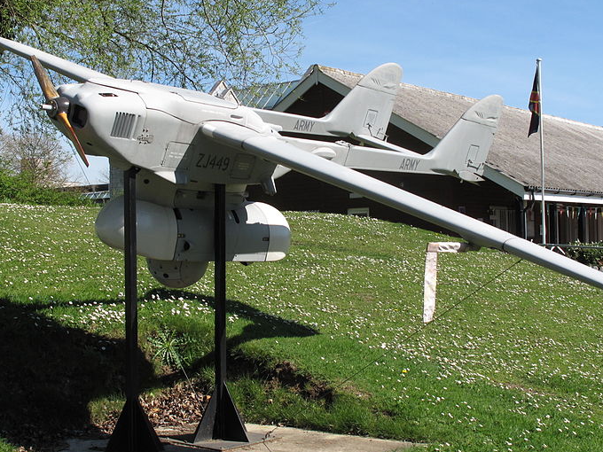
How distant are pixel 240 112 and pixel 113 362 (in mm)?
4034

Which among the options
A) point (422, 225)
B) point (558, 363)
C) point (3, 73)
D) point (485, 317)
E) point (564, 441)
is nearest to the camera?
point (564, 441)

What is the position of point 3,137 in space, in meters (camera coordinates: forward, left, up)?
(48.44, 20.48, 6.07)

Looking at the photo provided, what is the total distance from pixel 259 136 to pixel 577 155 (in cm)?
3145

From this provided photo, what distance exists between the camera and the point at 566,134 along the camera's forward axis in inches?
1615

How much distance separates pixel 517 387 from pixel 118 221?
6432 millimetres

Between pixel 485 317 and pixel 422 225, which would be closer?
pixel 485 317

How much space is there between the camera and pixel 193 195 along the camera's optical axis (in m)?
9.20

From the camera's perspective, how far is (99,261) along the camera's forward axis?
14351mm

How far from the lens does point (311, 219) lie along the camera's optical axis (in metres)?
24.5

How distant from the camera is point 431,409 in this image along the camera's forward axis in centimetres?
951

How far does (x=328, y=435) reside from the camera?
939 centimetres

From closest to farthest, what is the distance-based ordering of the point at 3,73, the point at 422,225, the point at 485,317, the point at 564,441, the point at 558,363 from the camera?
1. the point at 564,441
2. the point at 558,363
3. the point at 485,317
4. the point at 3,73
5. the point at 422,225

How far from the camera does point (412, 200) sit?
7.07m

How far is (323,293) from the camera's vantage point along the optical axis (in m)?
14.5

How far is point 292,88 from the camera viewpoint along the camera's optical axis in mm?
31382

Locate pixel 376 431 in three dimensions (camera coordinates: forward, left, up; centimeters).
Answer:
(926, -94, -260)

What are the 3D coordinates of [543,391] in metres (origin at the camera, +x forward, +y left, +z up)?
(11.00, -3.60, -2.46)

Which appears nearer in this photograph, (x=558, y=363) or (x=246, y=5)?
(x=558, y=363)

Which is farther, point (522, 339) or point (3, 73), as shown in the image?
point (3, 73)

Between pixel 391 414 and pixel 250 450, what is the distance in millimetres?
1937

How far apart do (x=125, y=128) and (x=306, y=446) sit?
442 cm

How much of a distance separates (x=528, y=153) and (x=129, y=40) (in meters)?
17.6
